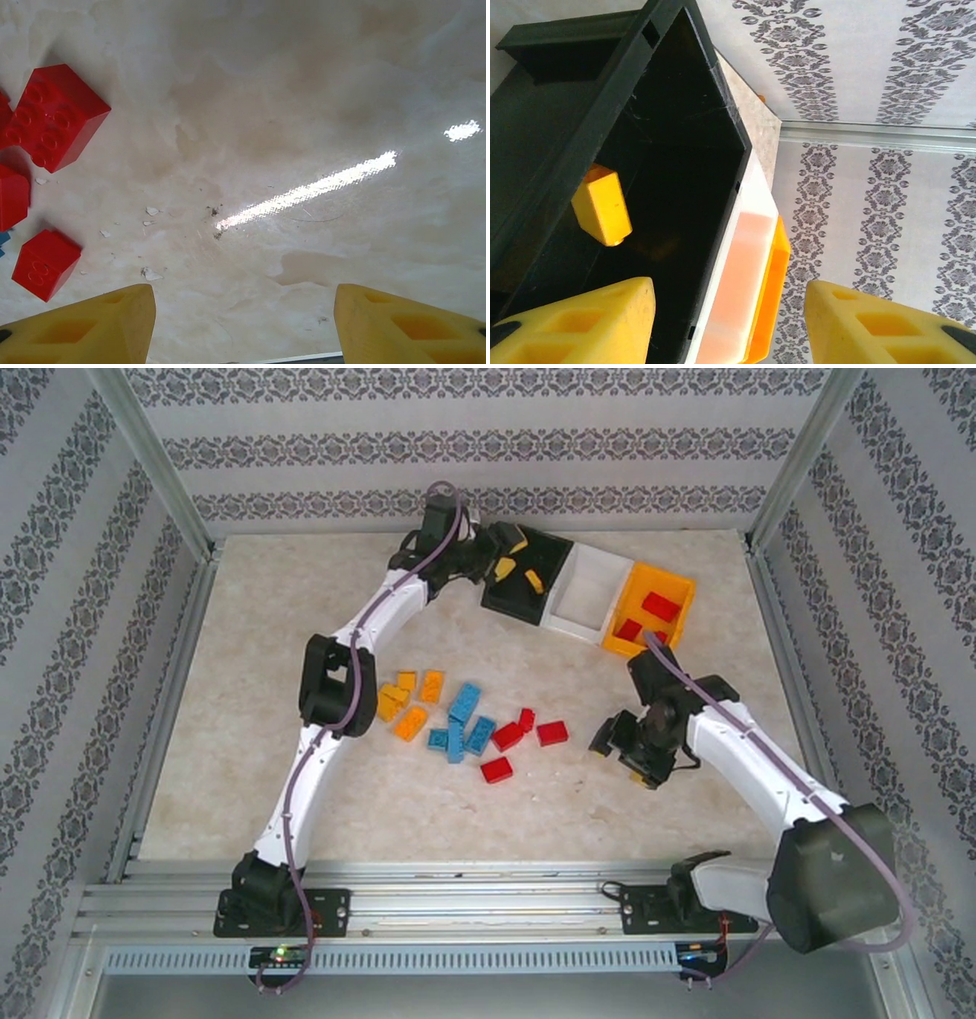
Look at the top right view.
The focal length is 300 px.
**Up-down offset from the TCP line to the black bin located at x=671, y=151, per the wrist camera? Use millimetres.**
1 millimeter up.

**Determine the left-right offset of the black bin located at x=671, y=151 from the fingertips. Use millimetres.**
41 millimeters to the left.

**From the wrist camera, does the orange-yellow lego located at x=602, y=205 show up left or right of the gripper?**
Left.

